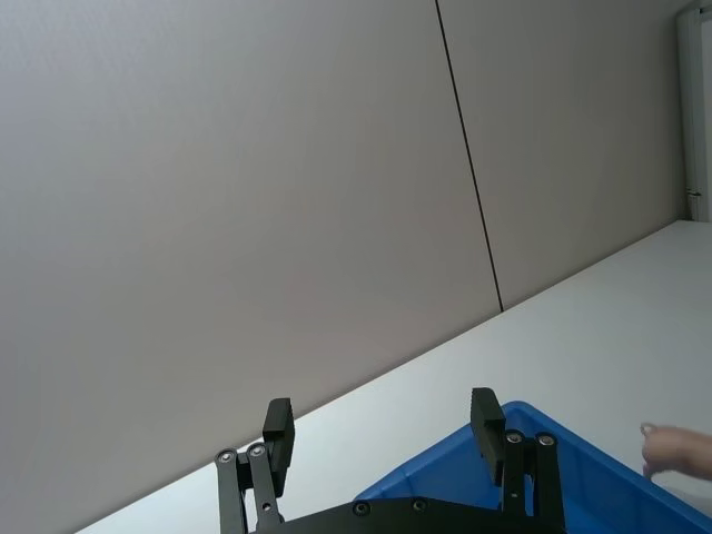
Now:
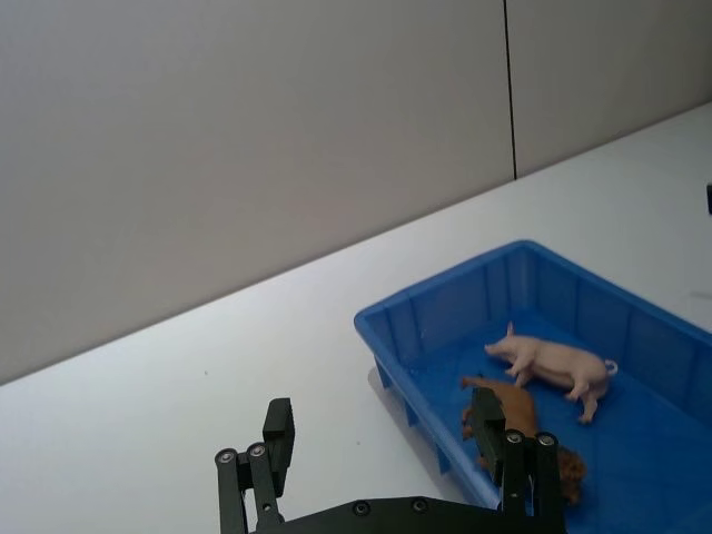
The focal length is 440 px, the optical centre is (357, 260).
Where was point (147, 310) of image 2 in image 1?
[132, 484]
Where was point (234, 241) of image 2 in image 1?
[225, 402]
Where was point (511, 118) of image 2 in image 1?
[490, 255]
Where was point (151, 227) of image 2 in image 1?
[140, 396]
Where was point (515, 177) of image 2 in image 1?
[502, 309]
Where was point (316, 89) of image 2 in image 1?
[302, 250]
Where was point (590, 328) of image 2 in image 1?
[597, 503]
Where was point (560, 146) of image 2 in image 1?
[541, 274]
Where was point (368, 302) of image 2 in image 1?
[365, 465]
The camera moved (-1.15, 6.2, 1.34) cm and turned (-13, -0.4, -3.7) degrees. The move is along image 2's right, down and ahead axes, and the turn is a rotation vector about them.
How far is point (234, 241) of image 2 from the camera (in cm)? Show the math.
Match in image 1: (225, 402)
Lens distortion: small
Corrected for the turn = (225, 402) rotated by (13, 0.4, 3.7) degrees = (229, 289)
Shift in y = 289 - 241 = 48 px
Pixels from centre = 289 - 260 = 29 px
Depth = (focal length × move down - pixels from centre × move ahead) / shift = (440 × 6.2 - 29 × 1.34) / 48 = (2728 - 38.86) / 48 = 2689.14 / 48 = 56.0 cm
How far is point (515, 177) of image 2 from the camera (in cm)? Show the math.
Match in image 1: (502, 309)
Lens distortion: small
Corrected for the turn = (502, 309) rotated by (13, 0.4, 3.7) degrees = (505, 218)
Shift in y = 218 - 177 = 41 px
Pixels from centre = 218 - 260 = -42 px
Depth = (focal length × move down - pixels from centre × move ahead) / shift = (440 × 6.2 - (-42) × 1.34) / 41 = (2728 - (-56.28)) / 41 = 2784.28 / 41 = 67.9 cm
